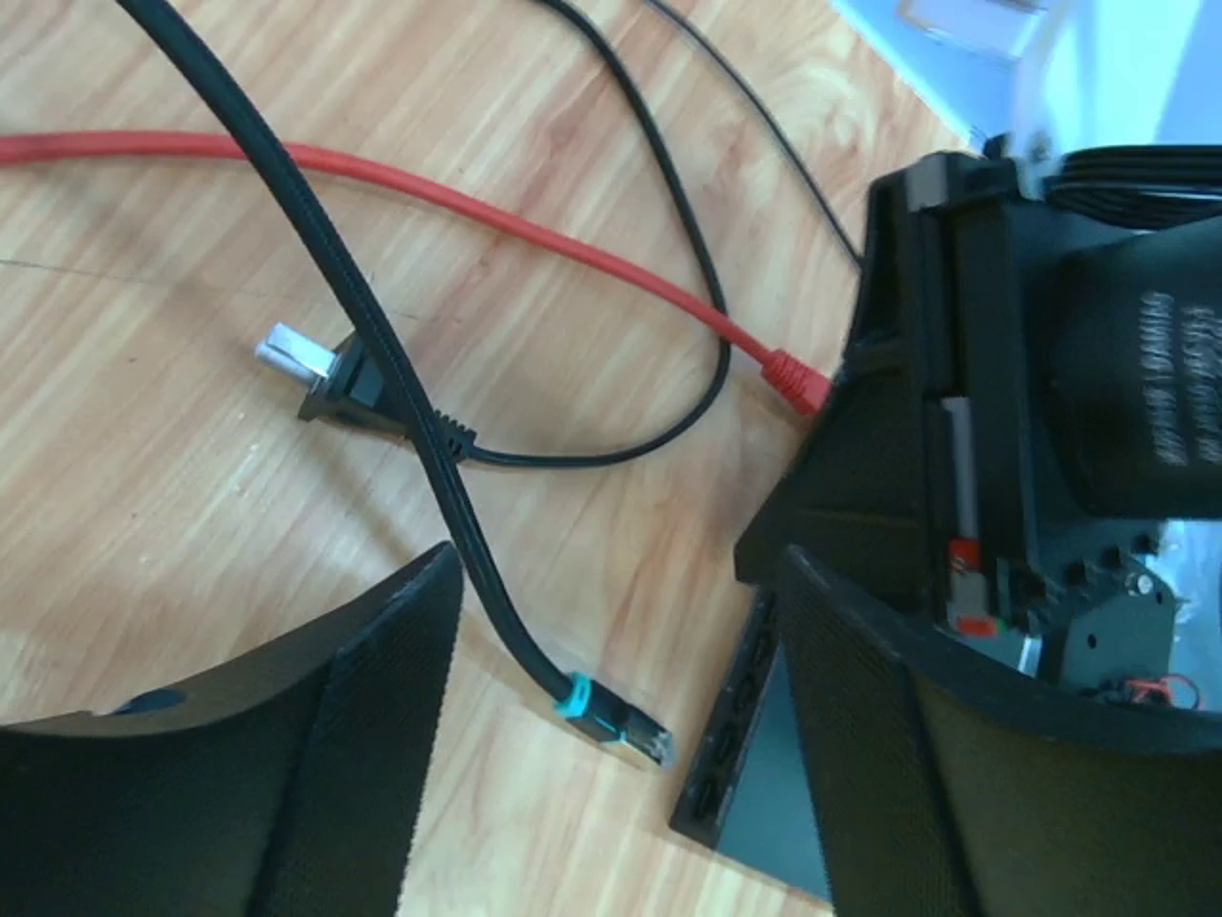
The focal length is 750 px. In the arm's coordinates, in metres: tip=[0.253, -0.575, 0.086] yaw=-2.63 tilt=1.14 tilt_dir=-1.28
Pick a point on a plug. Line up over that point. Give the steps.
Plug: at (340, 377)
Spot straight below the gripper: (511, 586)
Error right in the picture ≈ -0.052 m
Error up in the picture ≈ 0.045 m
Picture right, in the arm's axes = (cos(yaw), sin(yaw)) = (cos(-2.63), sin(-2.63)) = (-0.872, -0.490)
Picture up, in the arm's axes = (-sin(yaw), cos(yaw)) = (0.490, -0.872)
Move = error right × picture right + error up × picture up = -0.052 × (-0.872, -0.490) + 0.045 × (0.490, -0.872) = (0.067, -0.014) m
Target = tip + move = (0.253, -0.575) + (0.067, -0.014) = (0.320, -0.589) m
Distance to move = √(0.067² + (-0.014)²) = 0.068 m
Lined up before the move (within 0.02 m)? 0.068 ≥ 0.02, so no
